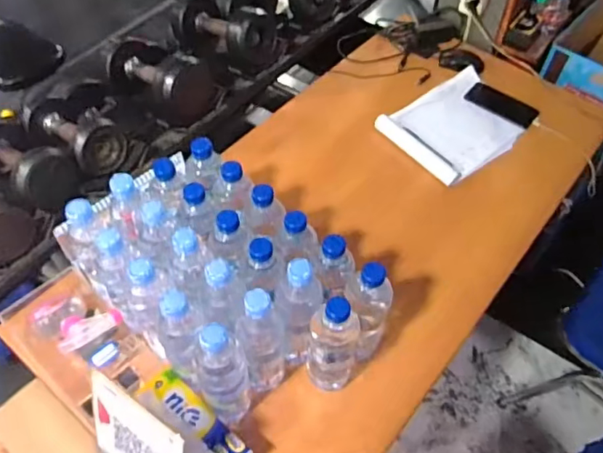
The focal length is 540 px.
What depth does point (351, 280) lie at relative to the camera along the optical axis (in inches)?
30.65

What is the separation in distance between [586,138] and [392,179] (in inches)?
24.67

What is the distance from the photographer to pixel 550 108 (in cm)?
142.2

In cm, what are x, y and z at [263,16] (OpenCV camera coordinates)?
(-8.4, -47.0, 120.6)

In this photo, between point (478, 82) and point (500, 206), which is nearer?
point (500, 206)

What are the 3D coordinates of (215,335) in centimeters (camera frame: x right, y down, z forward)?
(-10.0, 12.7, 63.6)

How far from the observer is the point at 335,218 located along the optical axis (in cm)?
105.7

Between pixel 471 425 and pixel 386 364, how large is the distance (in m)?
0.941

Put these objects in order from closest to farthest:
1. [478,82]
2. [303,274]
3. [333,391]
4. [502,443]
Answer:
[303,274] → [333,391] → [478,82] → [502,443]

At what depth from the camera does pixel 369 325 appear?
0.752 m

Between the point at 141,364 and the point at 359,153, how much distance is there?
61.6 centimetres

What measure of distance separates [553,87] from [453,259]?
71.0 centimetres

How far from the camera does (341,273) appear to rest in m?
0.778

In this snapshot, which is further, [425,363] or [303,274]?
[425,363]

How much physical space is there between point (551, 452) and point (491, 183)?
1.002 meters

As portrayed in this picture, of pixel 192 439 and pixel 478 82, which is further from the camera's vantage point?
pixel 478 82

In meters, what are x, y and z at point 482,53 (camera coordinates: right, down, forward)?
(0.486, -0.463, 1.432)

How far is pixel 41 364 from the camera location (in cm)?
87.2

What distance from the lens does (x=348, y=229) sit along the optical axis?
1.045 m

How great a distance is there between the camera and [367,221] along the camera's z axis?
1049 millimetres

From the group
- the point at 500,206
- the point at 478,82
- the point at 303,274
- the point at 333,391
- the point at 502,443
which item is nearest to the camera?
the point at 303,274

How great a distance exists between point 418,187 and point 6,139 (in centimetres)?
81.4

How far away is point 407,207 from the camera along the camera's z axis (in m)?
1.066
